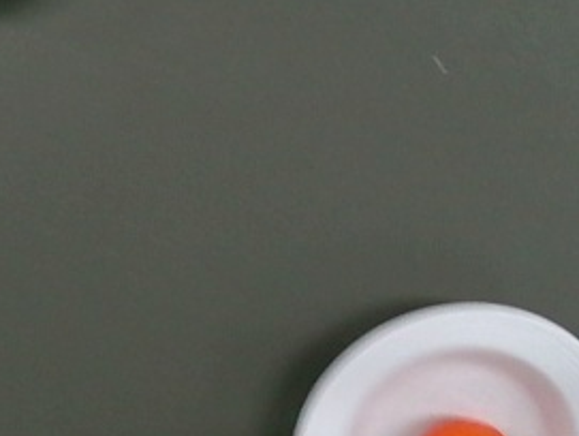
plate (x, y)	(554,383)
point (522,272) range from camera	22.6 inches
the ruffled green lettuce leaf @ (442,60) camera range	No ruffled green lettuce leaf in view
